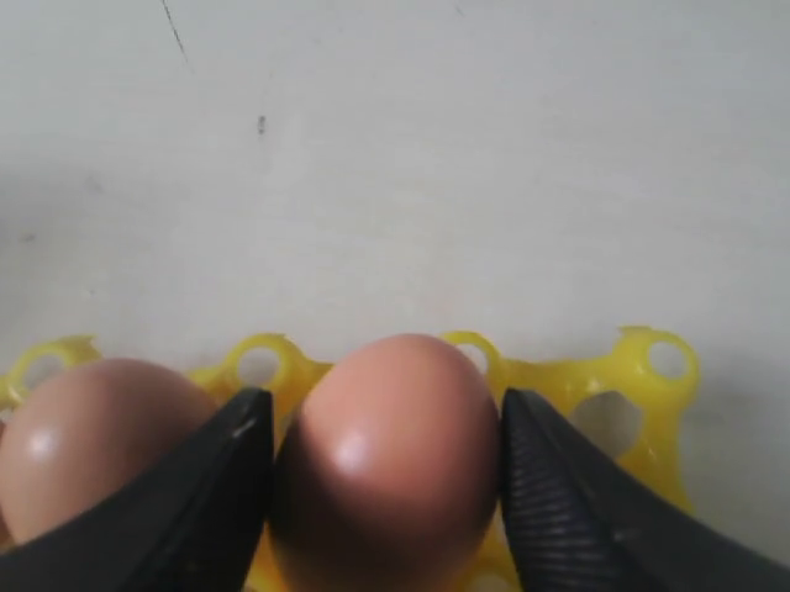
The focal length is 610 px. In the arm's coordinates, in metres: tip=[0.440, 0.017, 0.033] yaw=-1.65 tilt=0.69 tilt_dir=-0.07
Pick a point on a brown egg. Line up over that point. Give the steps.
Brown egg: at (389, 458)
Going straight down, the gripper lands at: (390, 431)
Error right in the picture ≈ -0.001 m
Error up in the picture ≈ -0.006 m
Picture right, in the arm's axes = (cos(yaw), sin(yaw)) = (cos(-1.65), sin(-1.65)) = (-0.079, -0.997)
Picture up, in the arm's axes = (-sin(yaw), cos(yaw)) = (0.997, -0.079)
Move = error right · picture right + error up · picture up = -0.001 · (-0.079, -0.997) + (-0.006) · (0.997, -0.079) = (-0.006, 0.001) m
Goal = tip + move = (0.440, 0.017) + (-0.006, 0.001) = (0.434, 0.018) m
Distance to move = √((-0.006)² + 0.001²) = 0.006 m
Already lined up (within 0.02 m)? 0.006 < 0.02, so yes
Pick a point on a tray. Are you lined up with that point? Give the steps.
Tray: at (642, 371)
Going straight down, the gripper lands at: (390, 431)
Error right in the picture ≈ 0.069 m
Error up in the picture ≈ 0.019 m
Picture right, in the arm's axes = (cos(yaw), sin(yaw)) = (cos(-1.65), sin(-1.65)) = (-0.079, -0.997)
Picture up, in the arm's axes = (-sin(yaw), cos(yaw)) = (0.997, -0.079)
Move = error right · picture right + error up · picture up = 0.069 · (-0.079, -0.997) + 0.019 · (0.997, -0.079) = (0.013, -0.070) m
Goal = tip + move = (0.440, 0.017) + (0.013, -0.070) = (0.453, -0.053) m
Distance to move = √(0.013² + (-0.070)²) = 0.071 m
Lined up (within 0.02 m)? 0.071 ≥ 0.02, so no
